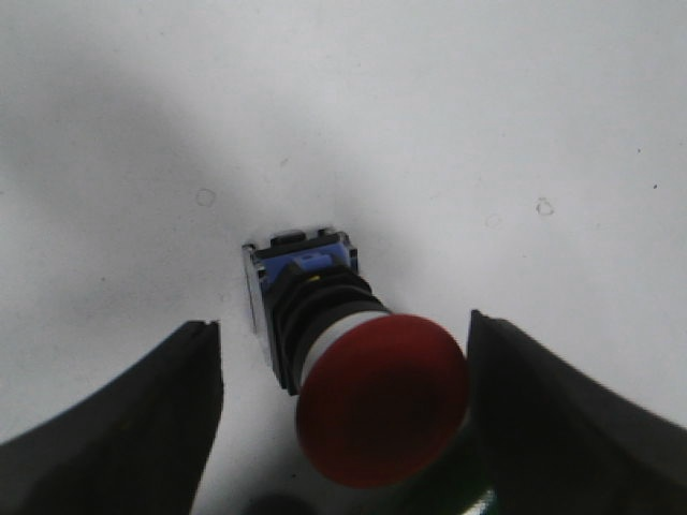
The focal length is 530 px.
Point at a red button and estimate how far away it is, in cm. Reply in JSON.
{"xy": [382, 402], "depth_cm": 10.5}
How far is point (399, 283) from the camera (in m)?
0.190
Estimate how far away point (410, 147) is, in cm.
17.7
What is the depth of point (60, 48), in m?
0.134
